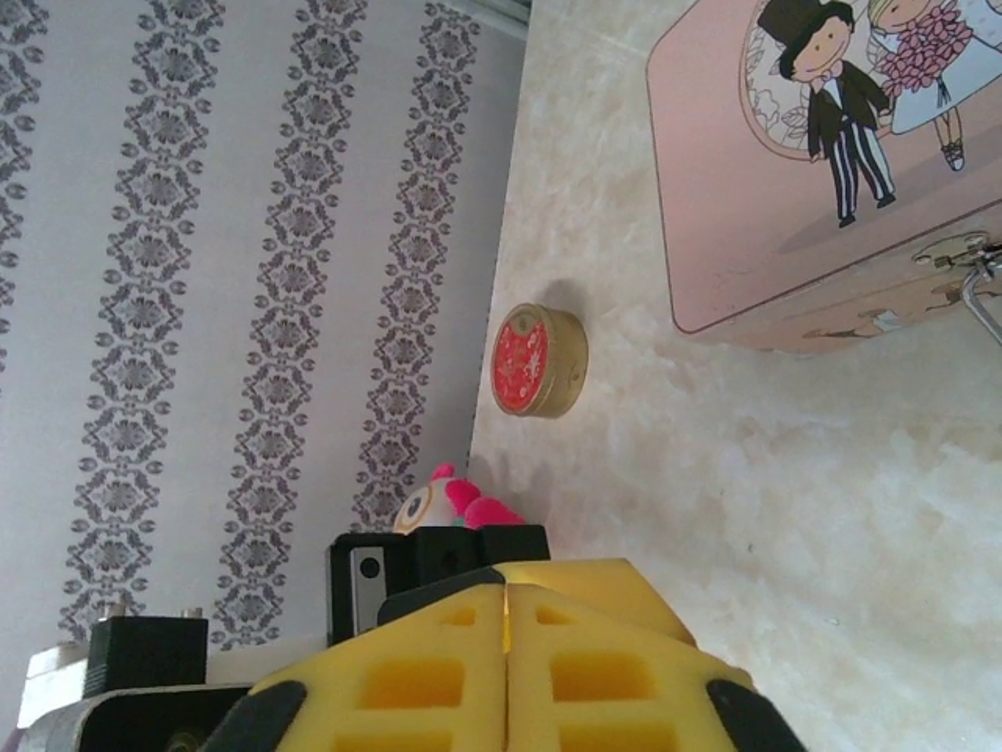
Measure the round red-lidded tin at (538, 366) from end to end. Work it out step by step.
True size: about 9.0 cm
Opposite edges: (534, 415), (544, 308)
Size in the image = sqrt((544 - 534)^2 + (415 - 308)^2) = 107 px
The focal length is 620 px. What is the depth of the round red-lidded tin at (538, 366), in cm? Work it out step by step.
Distance = focal length * true size / size in the image = 620 * 9.0 / 107 = 52.1 cm
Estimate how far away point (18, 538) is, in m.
0.56
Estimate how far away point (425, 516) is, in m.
0.60
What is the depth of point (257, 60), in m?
0.62
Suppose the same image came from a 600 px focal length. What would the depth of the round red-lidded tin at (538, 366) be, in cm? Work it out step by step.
Distance = focal length * true size / size in the image = 600 * 9.0 / 107 = 50.5 cm
